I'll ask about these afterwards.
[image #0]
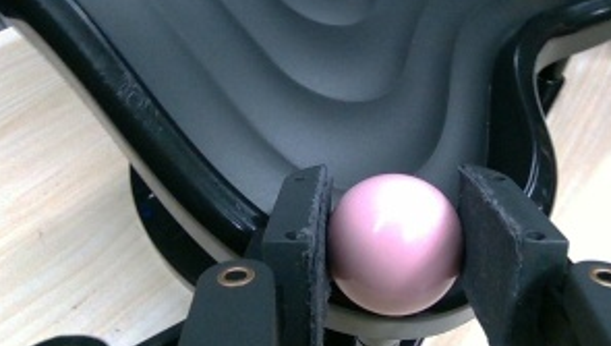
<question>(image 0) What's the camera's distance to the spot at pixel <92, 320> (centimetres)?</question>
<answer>about 23.2 centimetres</answer>
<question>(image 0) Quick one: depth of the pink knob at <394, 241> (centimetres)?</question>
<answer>about 8.6 centimetres</answer>
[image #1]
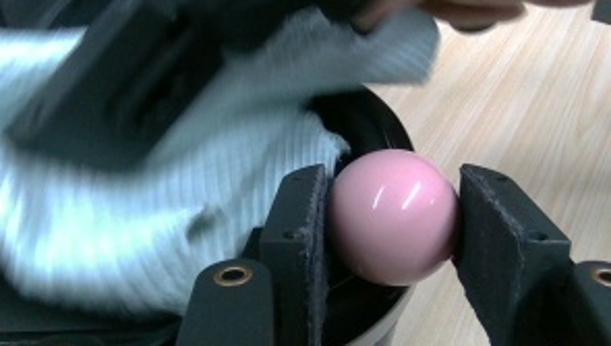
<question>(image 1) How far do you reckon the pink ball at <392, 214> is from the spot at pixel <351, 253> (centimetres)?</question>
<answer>about 1.2 centimetres</answer>
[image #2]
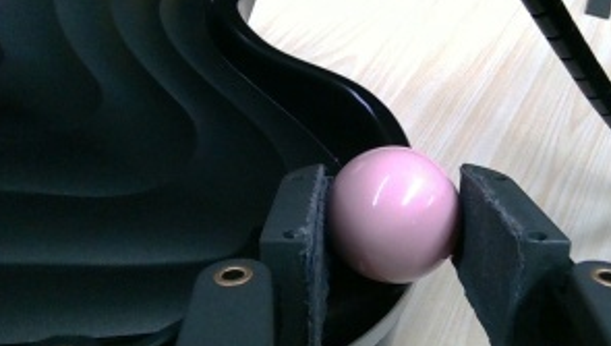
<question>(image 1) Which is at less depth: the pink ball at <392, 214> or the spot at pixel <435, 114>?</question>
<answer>the pink ball at <392, 214></answer>
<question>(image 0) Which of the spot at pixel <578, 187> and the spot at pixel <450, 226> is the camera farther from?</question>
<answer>the spot at pixel <578, 187></answer>
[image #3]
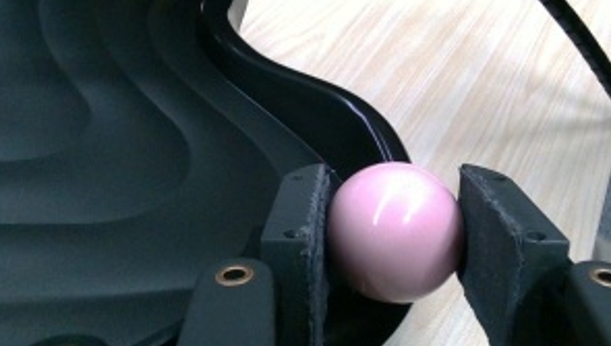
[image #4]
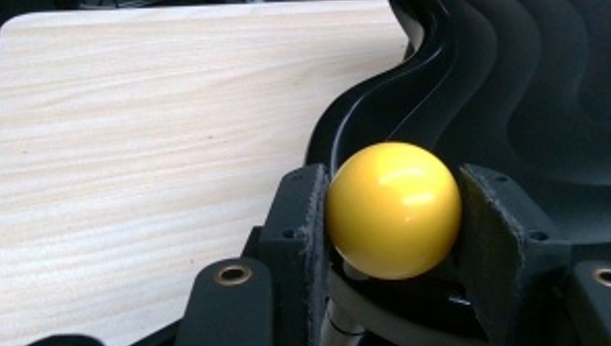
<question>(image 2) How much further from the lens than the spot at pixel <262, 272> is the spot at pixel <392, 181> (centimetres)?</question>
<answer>about 2.1 centimetres</answer>
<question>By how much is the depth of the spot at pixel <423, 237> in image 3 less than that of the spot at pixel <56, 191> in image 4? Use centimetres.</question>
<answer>17.3 centimetres</answer>
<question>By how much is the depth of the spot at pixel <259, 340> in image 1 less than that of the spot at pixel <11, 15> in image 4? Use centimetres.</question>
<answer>104.8 centimetres</answer>
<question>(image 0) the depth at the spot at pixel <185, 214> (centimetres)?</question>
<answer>about 10.1 centimetres</answer>
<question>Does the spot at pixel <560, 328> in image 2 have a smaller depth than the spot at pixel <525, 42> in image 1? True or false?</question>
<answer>true</answer>
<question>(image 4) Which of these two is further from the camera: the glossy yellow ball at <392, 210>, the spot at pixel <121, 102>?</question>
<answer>the spot at pixel <121, 102></answer>
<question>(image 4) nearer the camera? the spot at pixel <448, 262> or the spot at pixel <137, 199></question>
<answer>the spot at pixel <448, 262></answer>
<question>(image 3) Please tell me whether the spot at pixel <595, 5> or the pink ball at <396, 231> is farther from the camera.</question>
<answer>the spot at pixel <595, 5></answer>
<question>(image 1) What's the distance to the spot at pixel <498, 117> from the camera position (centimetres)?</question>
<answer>about 30.9 centimetres</answer>
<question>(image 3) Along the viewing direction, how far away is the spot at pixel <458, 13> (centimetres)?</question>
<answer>about 39.2 centimetres</answer>
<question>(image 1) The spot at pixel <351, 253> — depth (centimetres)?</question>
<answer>about 9.2 centimetres</answer>
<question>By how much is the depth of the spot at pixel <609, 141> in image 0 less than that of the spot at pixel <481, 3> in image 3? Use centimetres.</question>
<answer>11.6 centimetres</answer>
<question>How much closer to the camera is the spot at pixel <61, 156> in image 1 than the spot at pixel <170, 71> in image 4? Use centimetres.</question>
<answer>24.0 centimetres</answer>
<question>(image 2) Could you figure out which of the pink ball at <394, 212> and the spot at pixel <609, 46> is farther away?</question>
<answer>the spot at pixel <609, 46></answer>
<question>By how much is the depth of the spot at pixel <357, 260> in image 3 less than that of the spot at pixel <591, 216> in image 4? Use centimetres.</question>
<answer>3.1 centimetres</answer>
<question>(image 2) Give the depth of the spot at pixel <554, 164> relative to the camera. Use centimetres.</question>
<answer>about 27.7 centimetres</answer>
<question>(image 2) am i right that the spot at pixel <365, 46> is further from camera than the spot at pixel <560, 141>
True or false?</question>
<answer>true</answer>
